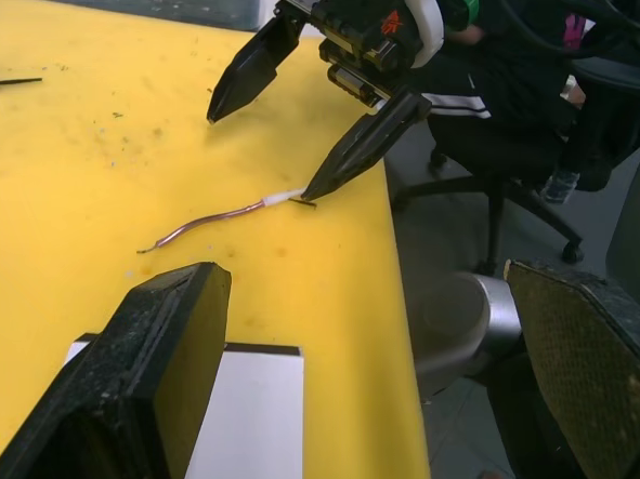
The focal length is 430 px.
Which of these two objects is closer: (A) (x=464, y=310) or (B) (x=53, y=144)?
(B) (x=53, y=144)

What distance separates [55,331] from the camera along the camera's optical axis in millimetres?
169

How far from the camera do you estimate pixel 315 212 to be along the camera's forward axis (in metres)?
0.234

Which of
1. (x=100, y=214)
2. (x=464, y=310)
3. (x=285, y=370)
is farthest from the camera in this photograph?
(x=464, y=310)

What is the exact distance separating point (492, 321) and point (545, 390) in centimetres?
30.2

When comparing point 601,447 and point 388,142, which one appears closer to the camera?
point 601,447

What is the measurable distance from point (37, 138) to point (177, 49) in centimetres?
14.4

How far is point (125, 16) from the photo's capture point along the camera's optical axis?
14.56 inches

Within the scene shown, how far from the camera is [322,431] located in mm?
154

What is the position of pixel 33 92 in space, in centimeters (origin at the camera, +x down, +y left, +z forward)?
(-9.4, 18.4, 27.5)

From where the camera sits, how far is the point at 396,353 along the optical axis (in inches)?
7.13

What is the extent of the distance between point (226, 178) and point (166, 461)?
19.5cm

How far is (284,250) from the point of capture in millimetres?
214

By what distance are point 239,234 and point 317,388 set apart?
8.9 centimetres

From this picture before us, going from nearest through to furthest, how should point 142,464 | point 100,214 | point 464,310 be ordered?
1. point 142,464
2. point 100,214
3. point 464,310

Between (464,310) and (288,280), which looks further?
(464,310)

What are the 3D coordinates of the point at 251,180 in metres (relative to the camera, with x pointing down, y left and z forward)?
(-0.034, 0.039, 0.245)

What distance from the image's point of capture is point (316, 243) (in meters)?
0.219

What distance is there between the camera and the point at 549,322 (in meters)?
0.083

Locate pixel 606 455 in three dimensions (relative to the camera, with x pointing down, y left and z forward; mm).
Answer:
(34, -45, 65)

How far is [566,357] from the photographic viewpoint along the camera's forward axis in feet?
0.249

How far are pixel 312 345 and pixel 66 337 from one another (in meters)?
0.097

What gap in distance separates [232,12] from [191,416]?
1.358 feet
